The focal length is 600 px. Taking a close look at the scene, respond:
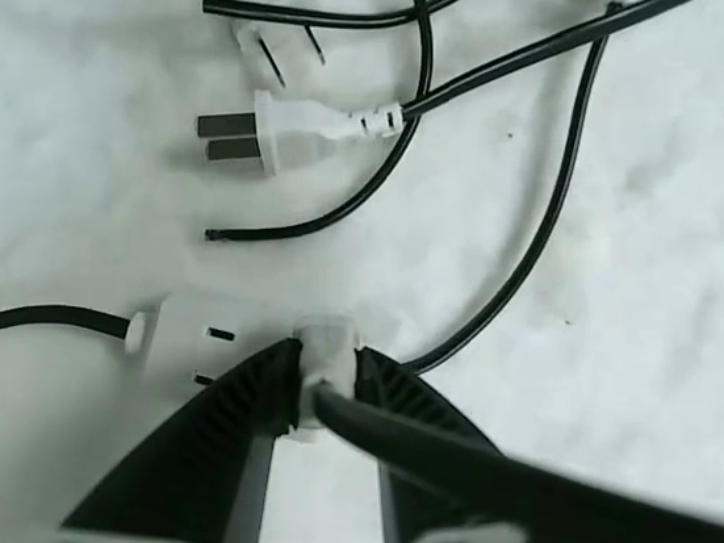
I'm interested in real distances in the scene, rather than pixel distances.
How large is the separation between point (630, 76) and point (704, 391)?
8.9 centimetres

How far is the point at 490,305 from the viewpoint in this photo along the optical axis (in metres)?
0.16

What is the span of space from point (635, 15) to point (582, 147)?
3.5cm

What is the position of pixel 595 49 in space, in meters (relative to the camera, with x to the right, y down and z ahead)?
(0.063, -0.060, 0.166)

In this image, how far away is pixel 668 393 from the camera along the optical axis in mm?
164

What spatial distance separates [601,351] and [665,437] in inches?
1.09

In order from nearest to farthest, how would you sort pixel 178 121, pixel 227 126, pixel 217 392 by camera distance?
pixel 217 392
pixel 227 126
pixel 178 121

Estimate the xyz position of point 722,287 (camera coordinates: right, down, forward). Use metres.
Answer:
(0.098, 0.004, 0.167)

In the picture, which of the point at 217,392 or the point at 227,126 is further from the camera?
the point at 227,126

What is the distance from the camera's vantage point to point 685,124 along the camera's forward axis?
17.1 cm

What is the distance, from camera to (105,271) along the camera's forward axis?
0.17 m

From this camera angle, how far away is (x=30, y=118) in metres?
0.17

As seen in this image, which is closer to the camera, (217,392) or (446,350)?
(217,392)

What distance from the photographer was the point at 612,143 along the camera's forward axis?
171 mm

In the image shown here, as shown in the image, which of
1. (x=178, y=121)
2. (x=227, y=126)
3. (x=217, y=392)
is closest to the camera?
(x=217, y=392)

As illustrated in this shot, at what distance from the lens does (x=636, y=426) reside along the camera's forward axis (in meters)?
0.16

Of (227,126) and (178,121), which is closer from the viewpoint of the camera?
(227,126)

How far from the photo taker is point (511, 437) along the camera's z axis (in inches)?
6.41

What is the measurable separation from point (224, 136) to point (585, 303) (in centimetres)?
10.6

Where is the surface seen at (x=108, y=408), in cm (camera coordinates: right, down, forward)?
(-7.0, 3.8, 16.3)

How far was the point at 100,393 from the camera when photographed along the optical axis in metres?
0.16

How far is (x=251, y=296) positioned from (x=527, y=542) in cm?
10.7

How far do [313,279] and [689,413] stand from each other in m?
0.11
